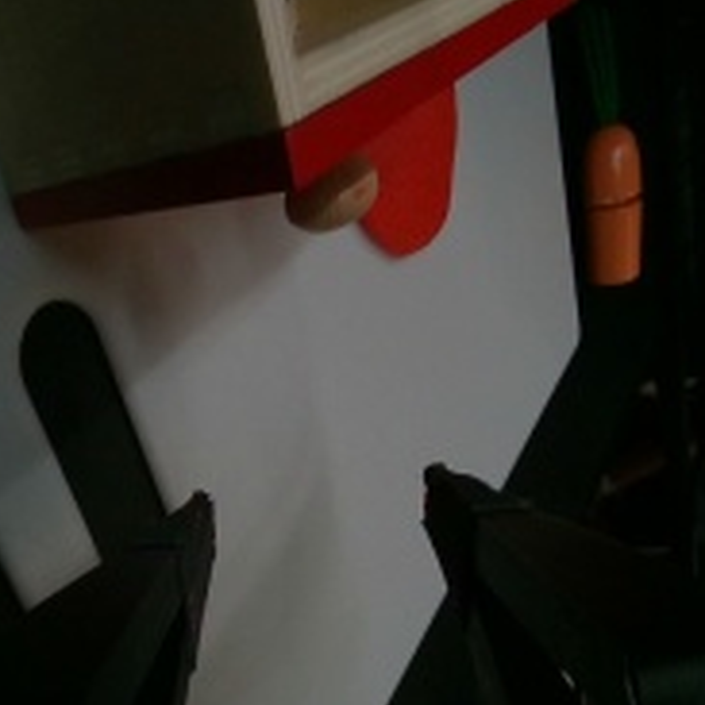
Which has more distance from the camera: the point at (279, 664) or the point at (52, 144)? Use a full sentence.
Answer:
Checking the point at (52, 144) against the point at (279, 664), the farther from the camera turns out to be the point at (279, 664).
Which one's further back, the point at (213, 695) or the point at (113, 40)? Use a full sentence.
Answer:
Of the point at (213, 695) and the point at (113, 40), the more distant from the viewpoint is the point at (213, 695).
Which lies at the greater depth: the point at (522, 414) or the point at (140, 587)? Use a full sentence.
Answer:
Between the point at (522, 414) and the point at (140, 587), the more distant from the lens is the point at (522, 414).
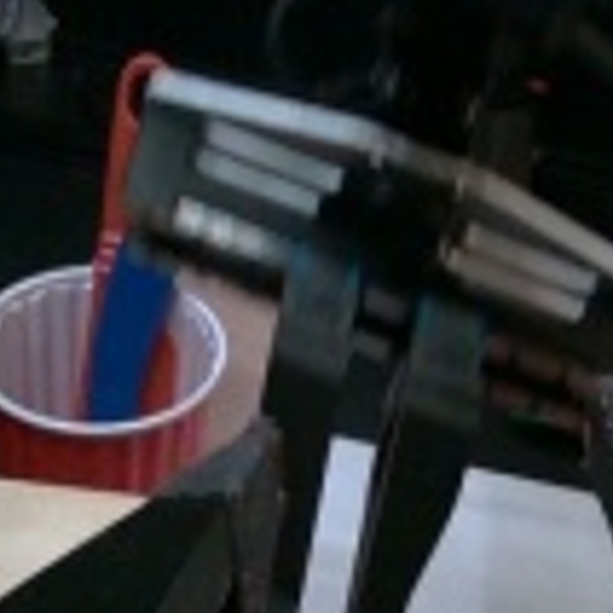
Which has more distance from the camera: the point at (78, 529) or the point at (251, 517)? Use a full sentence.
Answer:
Checking the point at (251, 517) against the point at (78, 529), the farther from the camera turns out to be the point at (78, 529).
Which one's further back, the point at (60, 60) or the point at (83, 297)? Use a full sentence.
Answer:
Of the point at (60, 60) and the point at (83, 297), the more distant from the viewpoint is the point at (60, 60).
